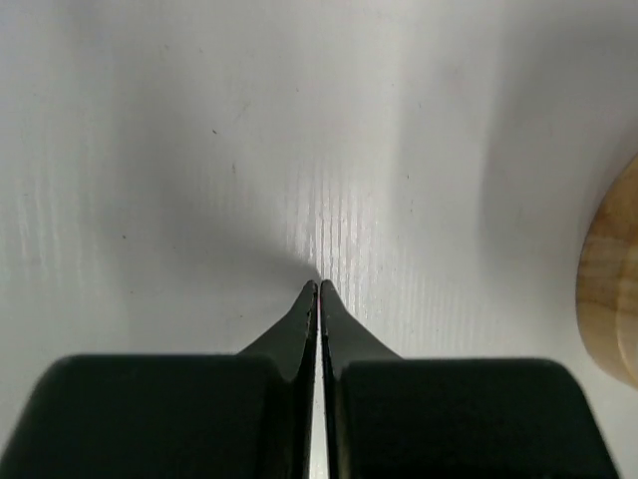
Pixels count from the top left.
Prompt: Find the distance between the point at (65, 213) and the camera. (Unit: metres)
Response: 0.127 metres or so.

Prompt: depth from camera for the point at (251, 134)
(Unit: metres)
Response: Depth: 0.139 metres.

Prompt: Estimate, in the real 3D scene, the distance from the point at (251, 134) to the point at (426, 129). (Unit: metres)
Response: Looks like 0.071 metres.

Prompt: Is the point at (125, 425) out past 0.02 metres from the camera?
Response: Yes.

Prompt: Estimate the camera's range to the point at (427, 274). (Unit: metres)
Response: Estimated at 0.175 metres.

